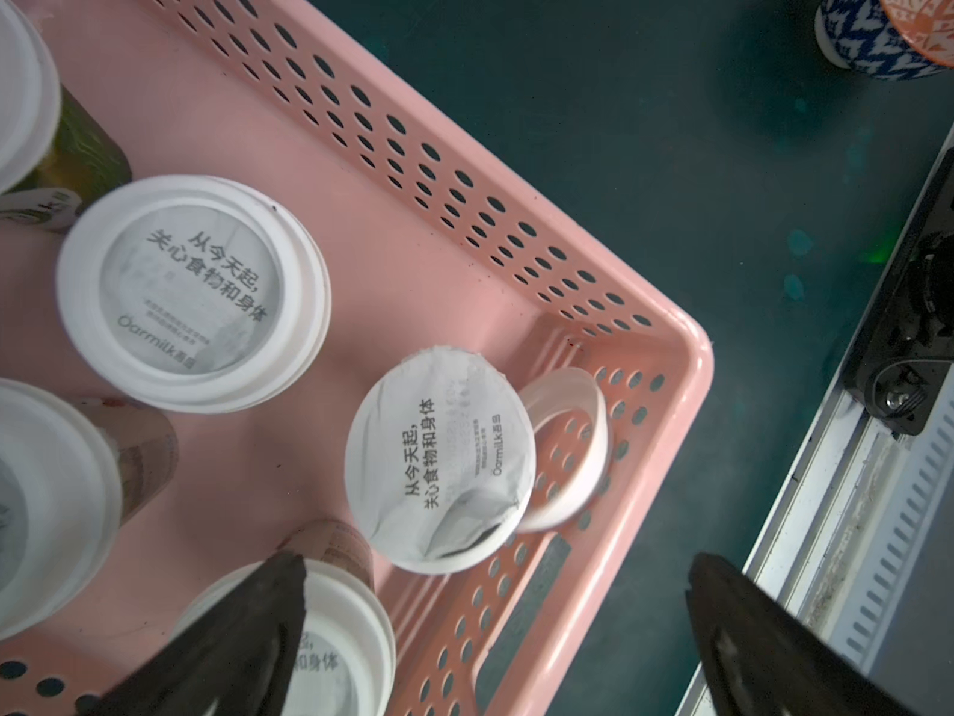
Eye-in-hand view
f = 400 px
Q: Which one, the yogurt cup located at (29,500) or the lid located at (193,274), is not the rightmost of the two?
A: the yogurt cup
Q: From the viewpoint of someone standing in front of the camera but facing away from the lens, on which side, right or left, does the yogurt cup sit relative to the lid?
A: left
